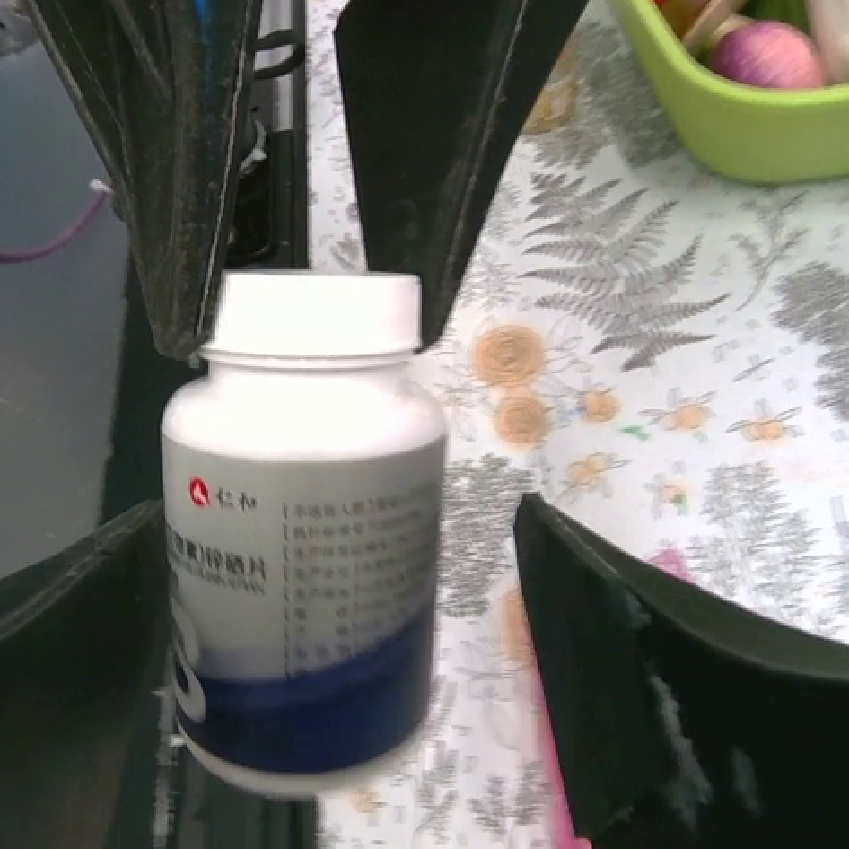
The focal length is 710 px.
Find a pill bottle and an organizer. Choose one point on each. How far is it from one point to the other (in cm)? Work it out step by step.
Pill bottle: pixel (304, 453), depth ≈ 10.4 cm
Organizer: pixel (754, 135), depth ≈ 35.6 cm
Offset in the image plane ≈ 26.2 cm
Depth offset = 35.6 - 10.4 = 25.2 cm
Distance = √(offset in the image plane² + depth offset²) = √(26.2² + 25.2²) = 36.4 cm
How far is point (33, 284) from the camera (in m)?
0.525
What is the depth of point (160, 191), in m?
0.109
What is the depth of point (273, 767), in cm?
11.6
